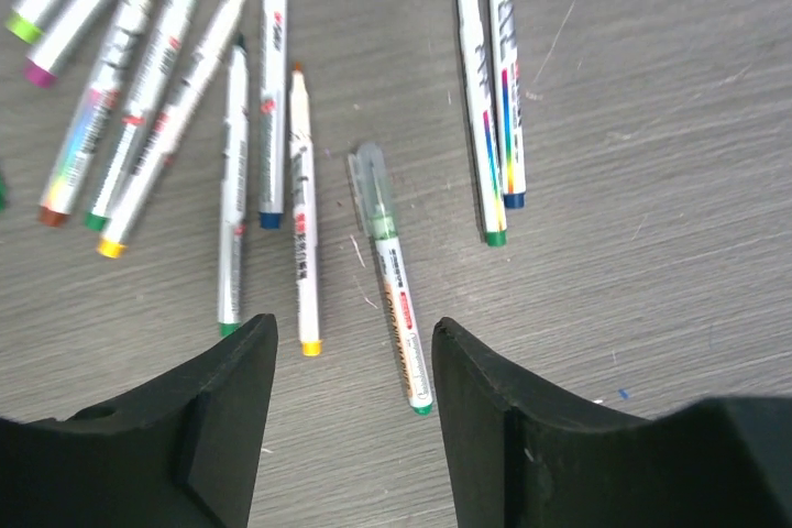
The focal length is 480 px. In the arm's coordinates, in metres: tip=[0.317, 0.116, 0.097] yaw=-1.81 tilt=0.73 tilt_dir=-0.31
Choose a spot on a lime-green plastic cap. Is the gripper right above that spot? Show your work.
Lime-green plastic cap: at (494, 237)
Going straight down, the gripper lands at: (342, 282)
Error right in the image ≈ 0.071 m
Error up in the image ≈ 0.024 m
Image right, in the arm's axes = (cos(yaw), sin(yaw)) = (cos(-1.81), sin(-1.81)) = (-0.237, -0.972)
Image up, in the arm's axes = (-sin(yaw), cos(yaw)) = (0.972, -0.237)
Move = error right × image right + error up × image up = 0.071 × (-0.237, -0.972) + 0.024 × (0.972, -0.237) = (0.007, -0.075) m
Target = tip + move = (0.317, 0.116) + (0.007, -0.075) = (0.324, 0.041) m
Length of the move = √(0.007² + (-0.075)²) = 0.075 m
Lined up (within 0.02 m)? 0.075 ≥ 0.02, so no
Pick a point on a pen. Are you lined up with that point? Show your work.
Pen: at (173, 120)
Going straight down, the gripper lands at: (342, 282)
Error right in the image ≈ -0.073 m
Error up in the image ≈ 0.074 m
Image right, in the arm's axes = (cos(yaw), sin(yaw)) = (cos(-1.81), sin(-1.81)) = (-0.237, -0.972)
Image up, in the arm's axes = (-sin(yaw), cos(yaw)) = (0.972, -0.237)
Move = error right × image right + error up × image up = -0.073 × (-0.237, -0.972) + 0.074 × (0.972, -0.237) = (0.089, 0.053) m
Target = tip + move = (0.317, 0.116) + (0.089, 0.053) = (0.406, 0.169) m
Length of the move = √(0.089² + 0.053²) = 0.104 m
Lined up (within 0.02 m)? 0.104 ≥ 0.02, so no
